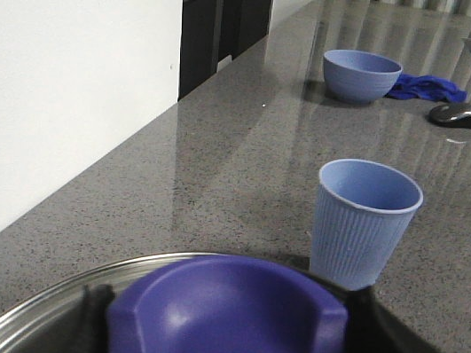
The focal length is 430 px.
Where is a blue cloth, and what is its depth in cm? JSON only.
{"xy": [429, 88], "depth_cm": 87.2}
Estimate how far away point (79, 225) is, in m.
0.429
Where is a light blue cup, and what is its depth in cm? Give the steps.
Pixel: (368, 226)
Endpoints: (315, 203), (398, 241)
Span in pixels = sqrt((398 - 315)^2 + (241 - 203)^2) = 91 px
Real span ≈ 7.1 cm
Distance = focal length * real span / span in pixels = 430 * 7.1 / 91 = 33.5 cm
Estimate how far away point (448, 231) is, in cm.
49.2
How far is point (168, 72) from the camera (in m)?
0.671
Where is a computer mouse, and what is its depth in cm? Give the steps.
Pixel: (459, 114)
Endpoints: (456, 103), (456, 127)
Span in pixels = 127 - 103 = 24 px
Real span ≈ 4.4 cm
Distance = focal length * real span / span in pixels = 430 * 4.4 / 24 = 78.8 cm
